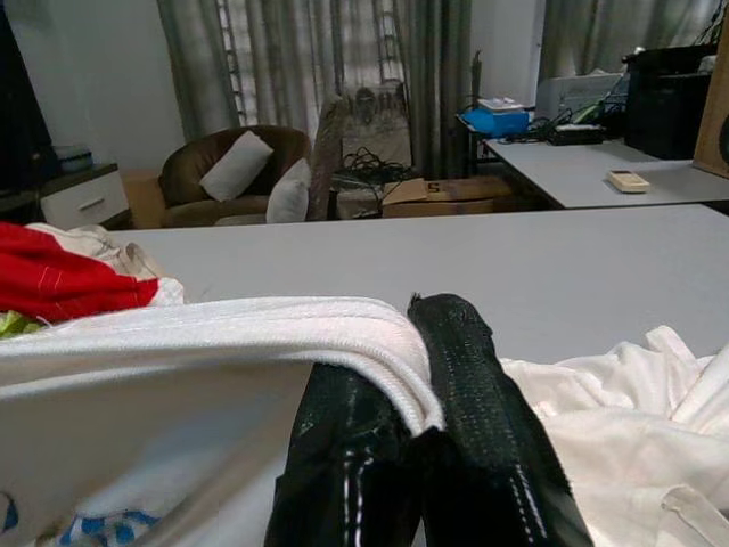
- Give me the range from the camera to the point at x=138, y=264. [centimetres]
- 69.6 cm
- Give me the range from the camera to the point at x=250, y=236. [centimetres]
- 84.5 cm
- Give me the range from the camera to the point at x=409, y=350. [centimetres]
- 6.9 cm
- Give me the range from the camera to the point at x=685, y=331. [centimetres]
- 44.6 cm
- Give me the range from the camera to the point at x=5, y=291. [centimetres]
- 47.7 cm
